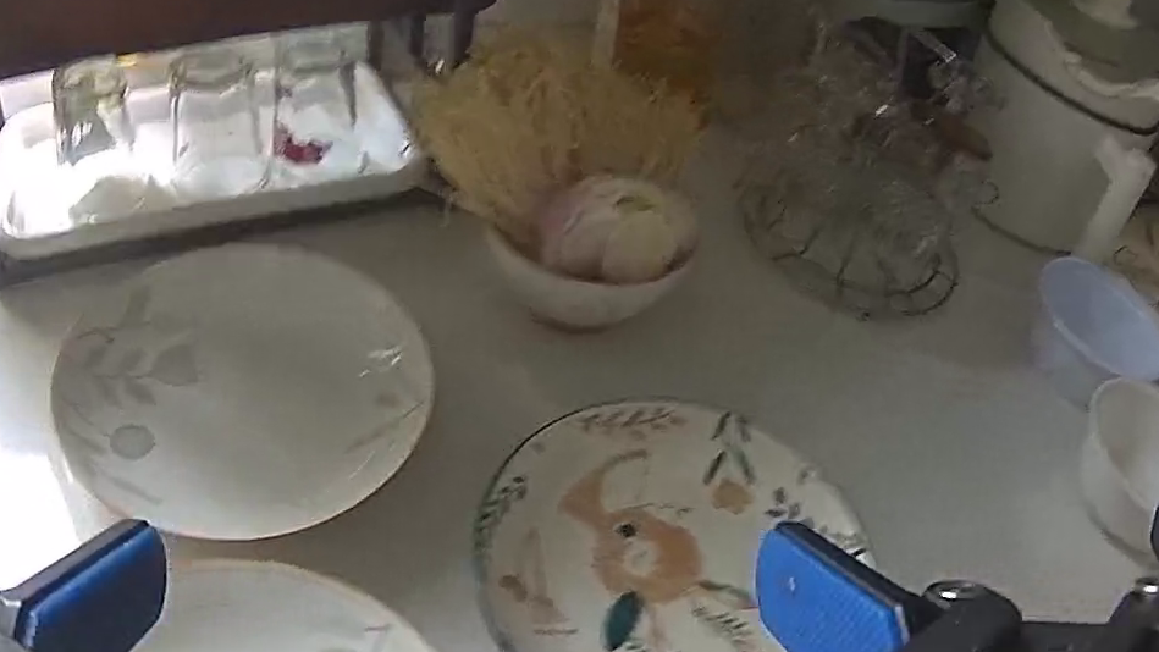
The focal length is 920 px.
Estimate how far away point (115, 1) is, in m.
0.472
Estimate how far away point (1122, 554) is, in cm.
43.2
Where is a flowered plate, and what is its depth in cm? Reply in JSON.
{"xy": [237, 392], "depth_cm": 45.5}
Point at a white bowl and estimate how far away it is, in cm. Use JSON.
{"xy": [1147, 447], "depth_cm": 47.2}
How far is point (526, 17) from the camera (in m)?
0.676
